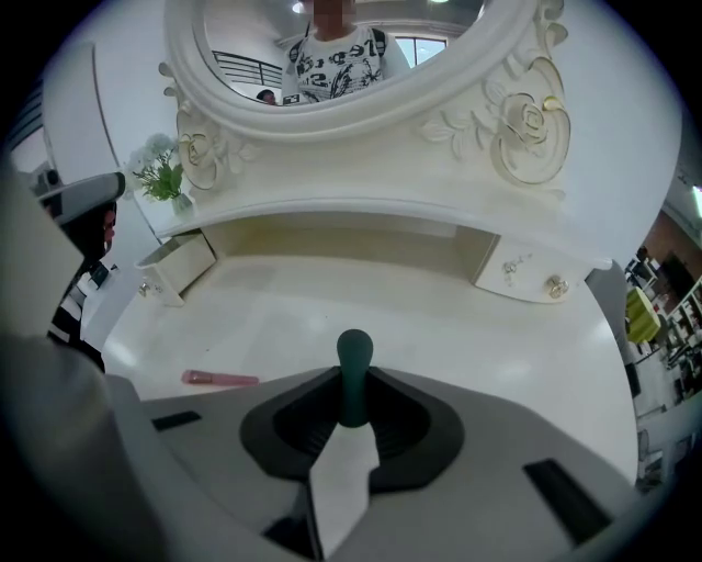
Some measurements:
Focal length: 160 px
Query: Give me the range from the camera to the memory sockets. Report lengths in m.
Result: no memory sockets in view
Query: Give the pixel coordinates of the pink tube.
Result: [219, 378]
